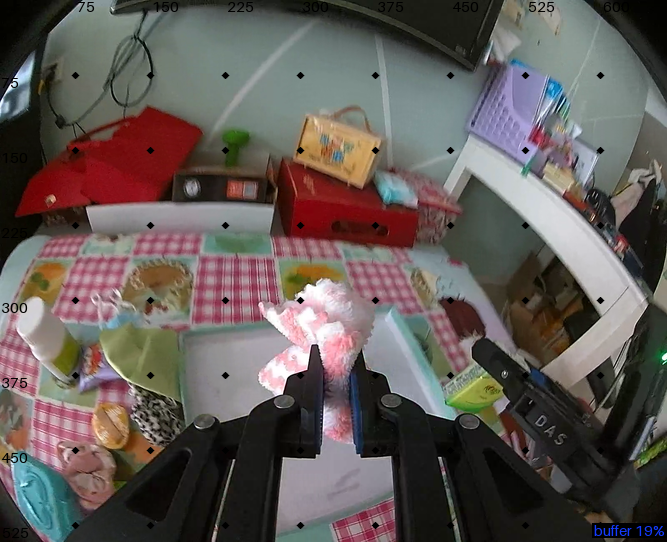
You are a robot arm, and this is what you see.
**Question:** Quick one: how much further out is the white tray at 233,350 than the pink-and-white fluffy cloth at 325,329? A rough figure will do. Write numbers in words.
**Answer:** Seventeen centimetres.

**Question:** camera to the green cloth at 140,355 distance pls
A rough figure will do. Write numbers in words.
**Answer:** Nineteen centimetres.

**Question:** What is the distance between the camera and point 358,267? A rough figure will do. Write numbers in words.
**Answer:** Forty-six centimetres.

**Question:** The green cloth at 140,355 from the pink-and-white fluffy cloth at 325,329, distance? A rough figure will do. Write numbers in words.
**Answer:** Twenty-one centimetres.

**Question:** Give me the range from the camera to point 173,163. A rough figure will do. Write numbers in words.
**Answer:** Thirty-nine centimetres.

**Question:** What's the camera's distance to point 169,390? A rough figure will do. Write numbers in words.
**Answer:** Nineteen centimetres.

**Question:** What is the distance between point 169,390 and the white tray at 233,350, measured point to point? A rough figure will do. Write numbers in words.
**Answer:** Ten centimetres.

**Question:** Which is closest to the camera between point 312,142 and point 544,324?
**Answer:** Point 312,142.

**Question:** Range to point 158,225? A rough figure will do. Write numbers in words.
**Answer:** Thirty-nine centimetres.

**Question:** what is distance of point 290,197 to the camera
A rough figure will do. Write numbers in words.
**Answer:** Fifty-three centimetres.

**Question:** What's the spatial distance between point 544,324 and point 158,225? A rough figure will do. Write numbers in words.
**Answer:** One hundred ninety-four centimetres.

